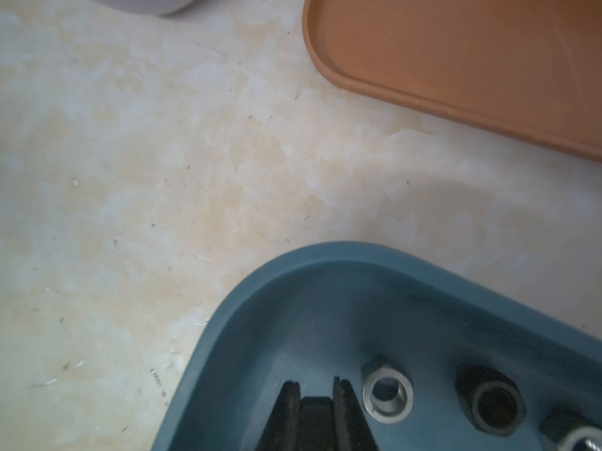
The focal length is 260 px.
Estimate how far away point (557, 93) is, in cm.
12.8
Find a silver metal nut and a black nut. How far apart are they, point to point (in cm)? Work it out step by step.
Silver metal nut: at (387, 384), depth ≈ 13.1 cm
Black nut: at (491, 402), depth ≈ 12.0 cm
Offset across the image ≈ 4.6 cm
Depth offset = 13.1 - 12.0 = 1.1 cm
Straight-line distance = √(offset across the image² + depth offset²) = √(4.6² + 1.1²) = 4.7 cm
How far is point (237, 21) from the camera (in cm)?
15.1
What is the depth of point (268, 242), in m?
0.14
